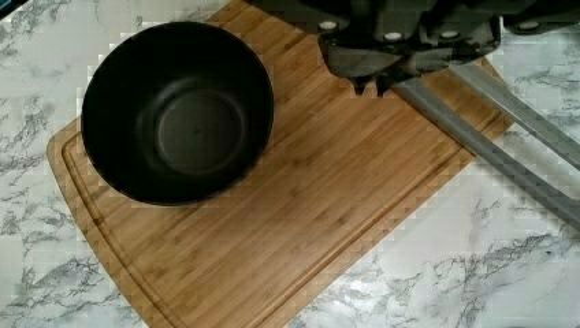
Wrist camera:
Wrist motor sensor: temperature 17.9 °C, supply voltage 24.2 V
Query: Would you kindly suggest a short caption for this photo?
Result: Black bowl on a wooden board
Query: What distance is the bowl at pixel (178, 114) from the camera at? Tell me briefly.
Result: Maybe 17.1 inches.
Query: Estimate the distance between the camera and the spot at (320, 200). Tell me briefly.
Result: Estimated at 16.1 inches.
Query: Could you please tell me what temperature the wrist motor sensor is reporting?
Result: The wrist motor sensor is reporting a temperature of 17.9 °C.
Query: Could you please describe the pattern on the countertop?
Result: Grey marble-like veining
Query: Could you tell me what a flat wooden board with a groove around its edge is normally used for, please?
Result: It is normally used for cutting or preparing food on.
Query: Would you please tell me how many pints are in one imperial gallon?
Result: Eight pints
